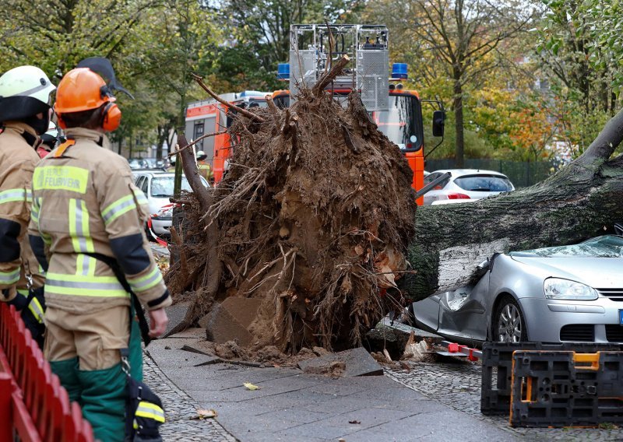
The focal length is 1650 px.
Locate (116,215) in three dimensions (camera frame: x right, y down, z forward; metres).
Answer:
(-0.85, -0.03, 7.19)

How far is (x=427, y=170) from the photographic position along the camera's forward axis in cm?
7560

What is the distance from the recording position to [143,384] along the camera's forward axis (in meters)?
7.40

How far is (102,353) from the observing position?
23.9ft

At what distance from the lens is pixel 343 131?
1509 cm

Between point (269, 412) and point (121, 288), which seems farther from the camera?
point (269, 412)

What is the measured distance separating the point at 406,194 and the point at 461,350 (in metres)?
1.63

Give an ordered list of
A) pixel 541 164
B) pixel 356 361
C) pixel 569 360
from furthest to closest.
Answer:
pixel 541 164 → pixel 356 361 → pixel 569 360

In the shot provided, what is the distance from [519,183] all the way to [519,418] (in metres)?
58.6

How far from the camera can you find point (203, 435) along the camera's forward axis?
10256 millimetres

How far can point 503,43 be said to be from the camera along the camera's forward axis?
6472 cm

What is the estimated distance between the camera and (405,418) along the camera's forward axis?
11.1 m

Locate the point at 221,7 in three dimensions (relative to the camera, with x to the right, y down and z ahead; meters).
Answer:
(-3.63, -8.64, 66.67)

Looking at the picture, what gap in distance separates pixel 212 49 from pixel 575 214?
5491 centimetres

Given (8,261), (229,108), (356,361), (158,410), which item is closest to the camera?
(158,410)

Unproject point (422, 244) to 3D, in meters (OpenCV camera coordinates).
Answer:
(1.04, 0.22, 15.51)

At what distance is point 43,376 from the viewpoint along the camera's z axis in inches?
231

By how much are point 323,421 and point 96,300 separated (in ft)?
12.9

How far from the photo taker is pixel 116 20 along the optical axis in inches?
1927

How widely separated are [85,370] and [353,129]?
8.26m

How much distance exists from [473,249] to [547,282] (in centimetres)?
240

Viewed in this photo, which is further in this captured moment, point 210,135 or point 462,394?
point 210,135

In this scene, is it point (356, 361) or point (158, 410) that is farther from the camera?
point (356, 361)
